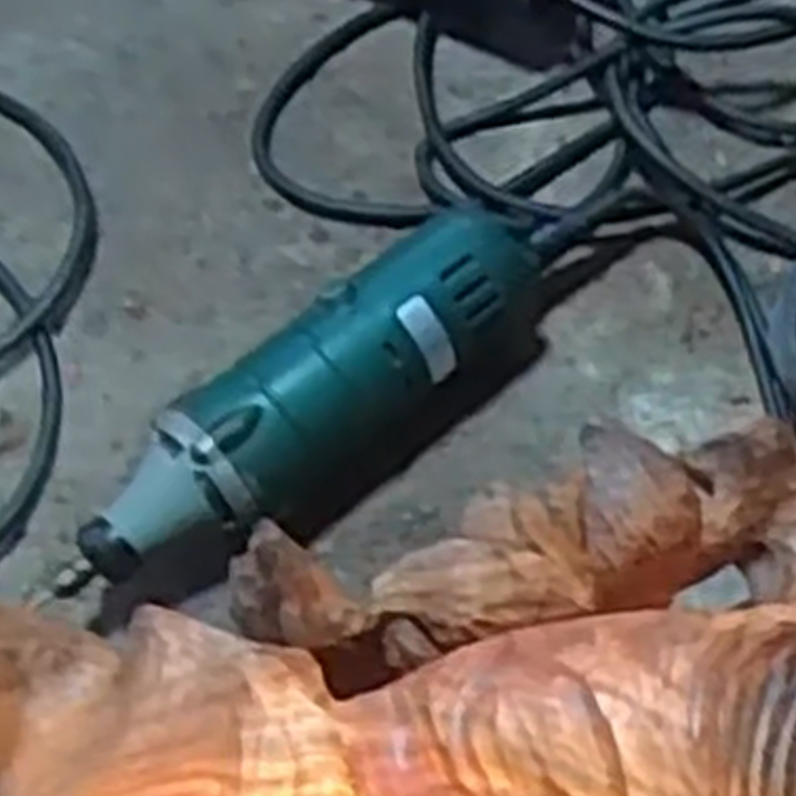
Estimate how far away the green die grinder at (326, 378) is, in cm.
56.7
